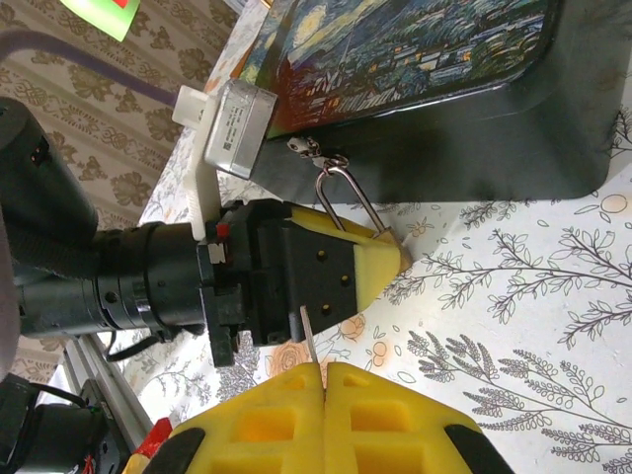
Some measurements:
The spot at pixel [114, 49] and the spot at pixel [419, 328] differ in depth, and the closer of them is the spot at pixel [419, 328].
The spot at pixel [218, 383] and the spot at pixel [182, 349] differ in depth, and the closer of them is the spot at pixel [218, 383].
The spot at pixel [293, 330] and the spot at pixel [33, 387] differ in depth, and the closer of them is the spot at pixel [293, 330].
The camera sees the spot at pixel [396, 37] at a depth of seventeen centimetres.
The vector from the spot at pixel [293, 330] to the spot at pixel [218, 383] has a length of sixteen centimetres.
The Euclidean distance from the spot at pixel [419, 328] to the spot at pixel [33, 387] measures forty-one centimetres.
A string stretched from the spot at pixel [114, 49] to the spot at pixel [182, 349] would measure fifty-nine centimetres.
